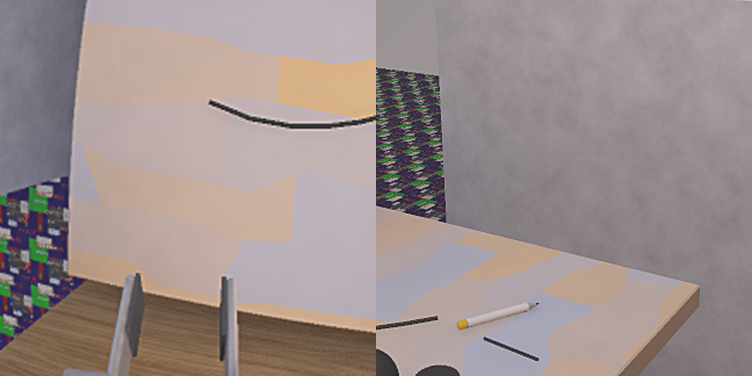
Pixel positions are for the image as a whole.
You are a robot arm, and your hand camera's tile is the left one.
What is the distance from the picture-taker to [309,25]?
33.1 cm

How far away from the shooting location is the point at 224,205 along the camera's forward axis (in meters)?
0.38

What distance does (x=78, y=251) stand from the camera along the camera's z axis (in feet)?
1.39

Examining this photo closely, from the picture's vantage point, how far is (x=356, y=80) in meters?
0.33

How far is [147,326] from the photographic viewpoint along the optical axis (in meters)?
0.41

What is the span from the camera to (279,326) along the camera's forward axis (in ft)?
1.42
